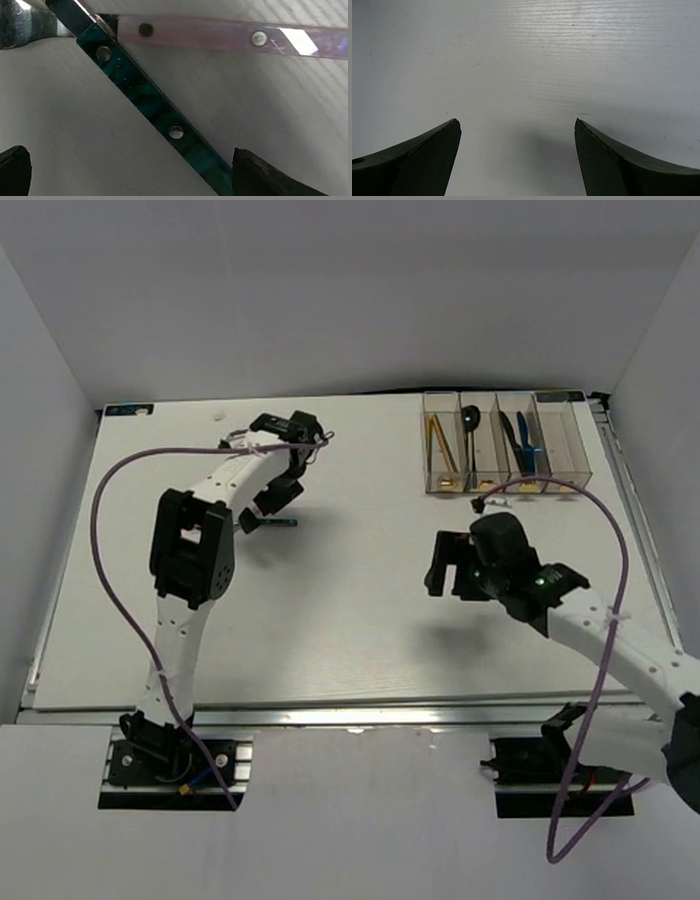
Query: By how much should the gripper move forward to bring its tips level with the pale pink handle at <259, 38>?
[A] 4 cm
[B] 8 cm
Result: [A]
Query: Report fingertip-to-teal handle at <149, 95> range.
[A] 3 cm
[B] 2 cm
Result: [A]
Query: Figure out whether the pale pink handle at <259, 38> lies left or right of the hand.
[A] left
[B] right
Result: [B]
